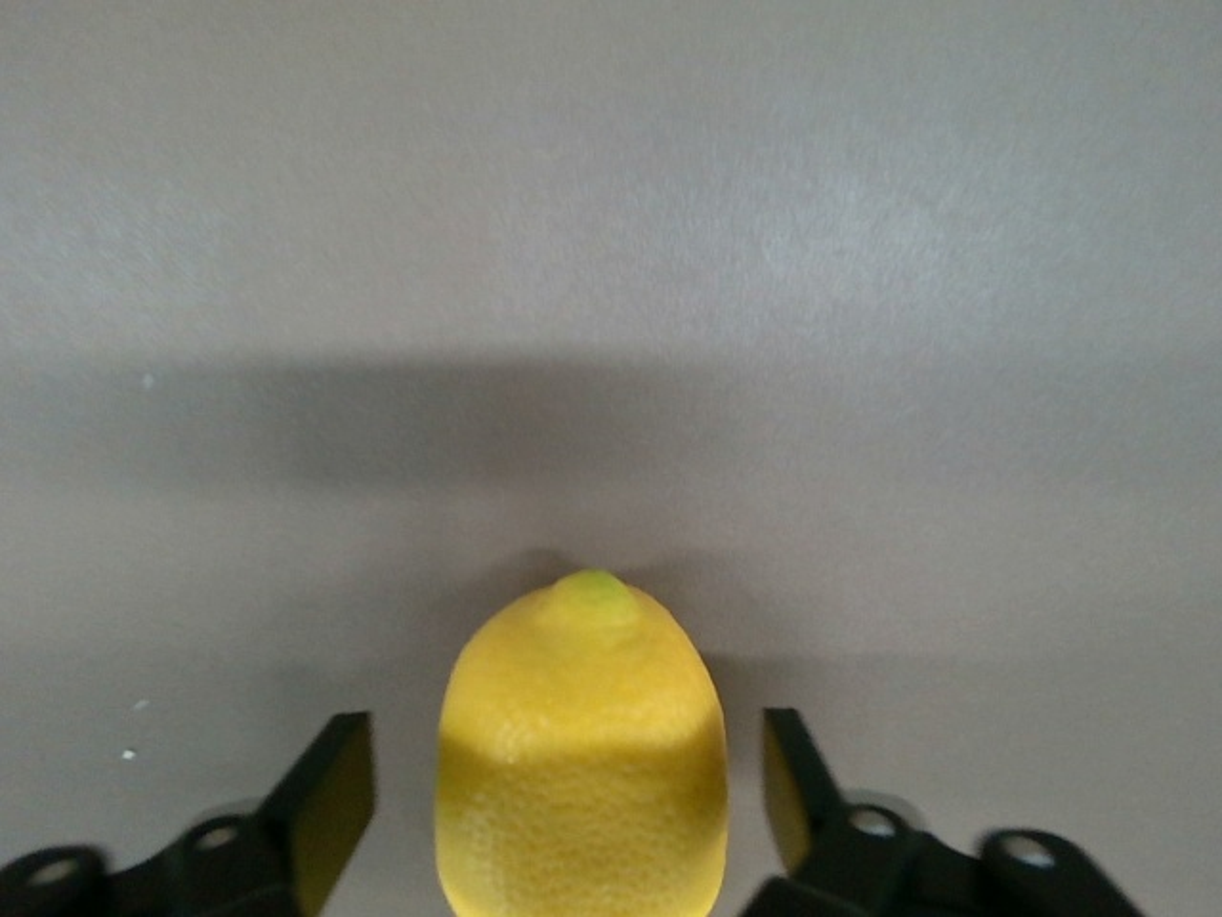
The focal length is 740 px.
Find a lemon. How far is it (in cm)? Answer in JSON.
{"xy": [583, 726], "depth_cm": 13.1}
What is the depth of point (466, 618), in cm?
18.7
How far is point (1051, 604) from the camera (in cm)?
18.2
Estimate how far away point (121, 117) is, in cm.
16.7
